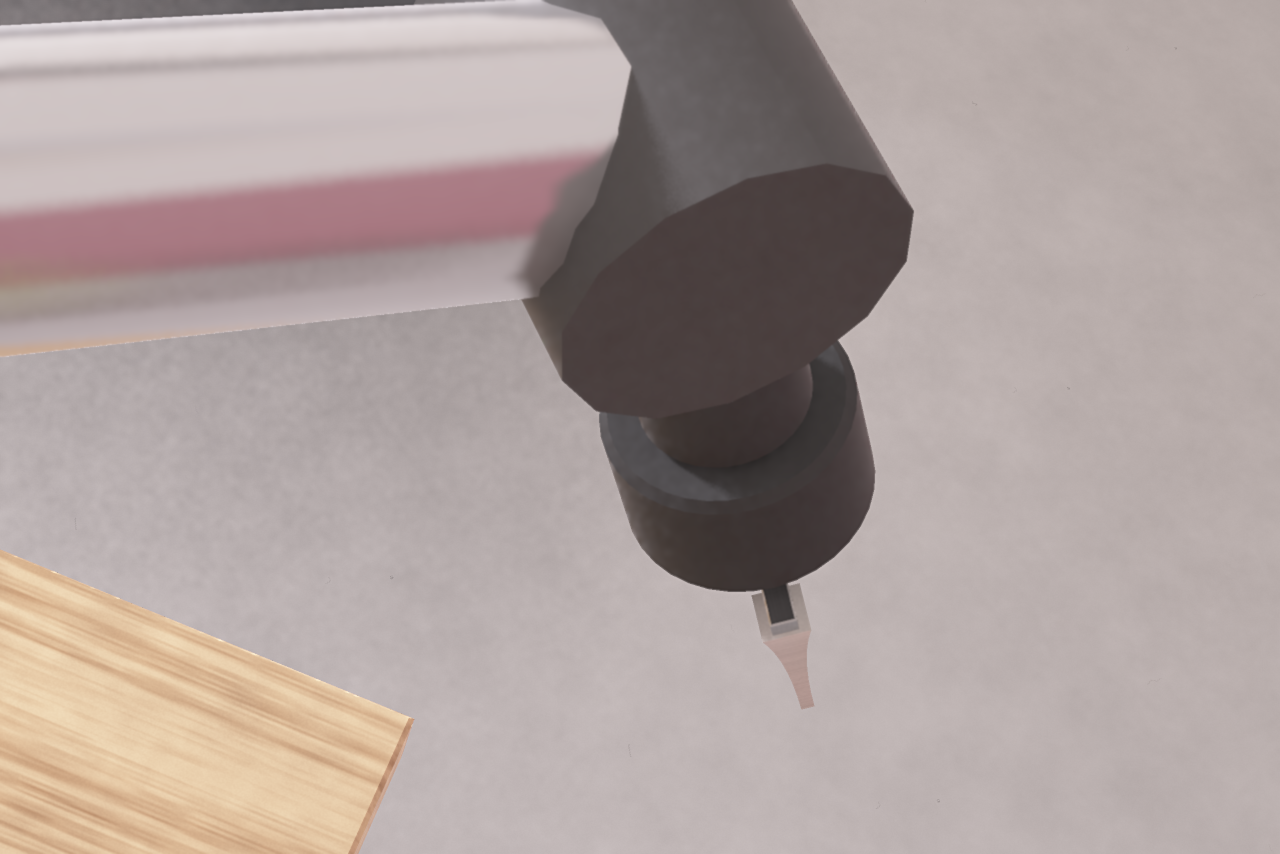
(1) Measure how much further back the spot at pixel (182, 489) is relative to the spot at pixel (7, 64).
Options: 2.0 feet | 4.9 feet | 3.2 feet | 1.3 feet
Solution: 4.9 feet
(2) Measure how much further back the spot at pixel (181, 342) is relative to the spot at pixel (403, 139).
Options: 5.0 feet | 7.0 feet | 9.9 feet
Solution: 5.0 feet
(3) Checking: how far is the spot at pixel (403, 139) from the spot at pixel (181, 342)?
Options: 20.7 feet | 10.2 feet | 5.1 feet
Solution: 5.1 feet
